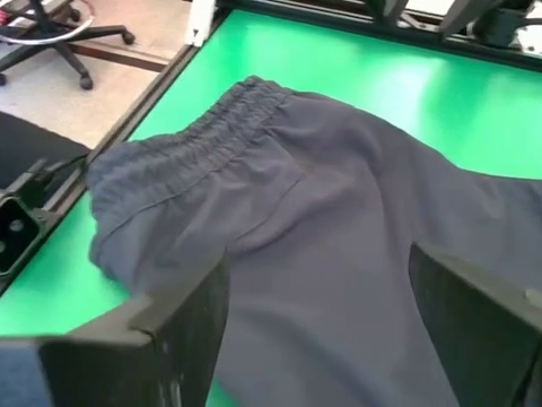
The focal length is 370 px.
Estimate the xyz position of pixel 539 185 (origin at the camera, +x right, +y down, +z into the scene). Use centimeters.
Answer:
(23.6, -1.5, 31.1)

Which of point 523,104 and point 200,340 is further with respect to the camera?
point 523,104

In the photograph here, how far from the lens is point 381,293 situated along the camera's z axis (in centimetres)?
24.5

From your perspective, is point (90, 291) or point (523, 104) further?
point (523, 104)

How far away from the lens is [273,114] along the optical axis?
0.31 metres

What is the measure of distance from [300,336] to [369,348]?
4.2 centimetres

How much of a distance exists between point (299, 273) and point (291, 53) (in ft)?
1.01

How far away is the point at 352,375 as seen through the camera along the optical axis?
0.21 meters

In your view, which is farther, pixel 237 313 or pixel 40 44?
pixel 40 44

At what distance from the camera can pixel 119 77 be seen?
1722 millimetres

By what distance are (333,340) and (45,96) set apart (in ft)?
6.00

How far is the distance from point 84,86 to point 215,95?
5.023 ft

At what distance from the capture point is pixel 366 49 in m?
0.46

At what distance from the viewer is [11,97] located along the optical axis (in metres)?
1.61

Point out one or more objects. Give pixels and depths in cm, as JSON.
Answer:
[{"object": "cloth", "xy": [353, 226], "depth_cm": 27.4}]

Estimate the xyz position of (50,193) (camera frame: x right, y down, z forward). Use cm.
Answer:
(-18.6, -0.8, 31.4)

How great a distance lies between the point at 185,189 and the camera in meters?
0.24

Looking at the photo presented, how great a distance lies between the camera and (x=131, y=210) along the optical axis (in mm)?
221
